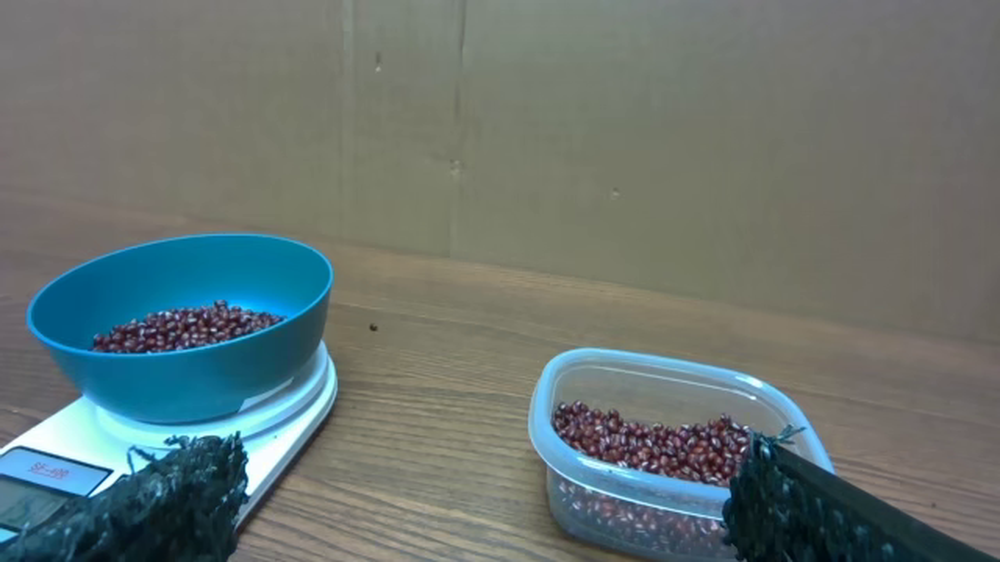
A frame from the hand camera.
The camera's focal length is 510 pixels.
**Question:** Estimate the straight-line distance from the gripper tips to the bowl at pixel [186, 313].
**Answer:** The distance from the fingertips to the bowl is 14.3 in.

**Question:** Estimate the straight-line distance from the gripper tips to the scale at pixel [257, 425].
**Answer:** The scale is located 10.3 in from the end effector's fingertips.

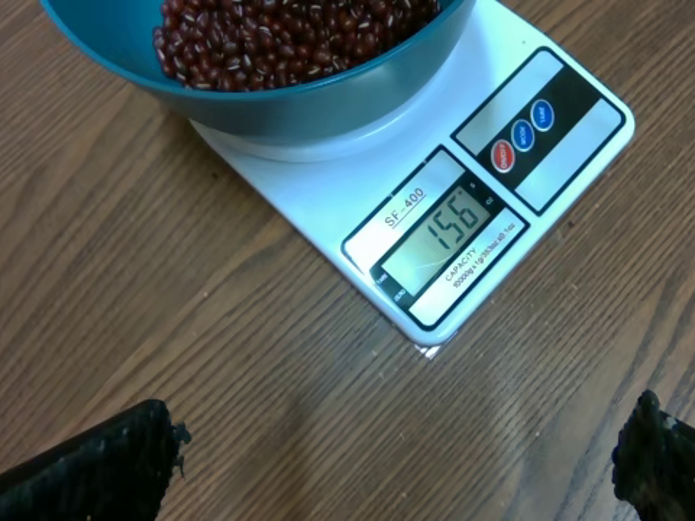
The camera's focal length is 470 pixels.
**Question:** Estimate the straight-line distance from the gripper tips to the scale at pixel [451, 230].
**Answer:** The distance from the fingertips to the scale at pixel [451, 230] is 5.0 in.

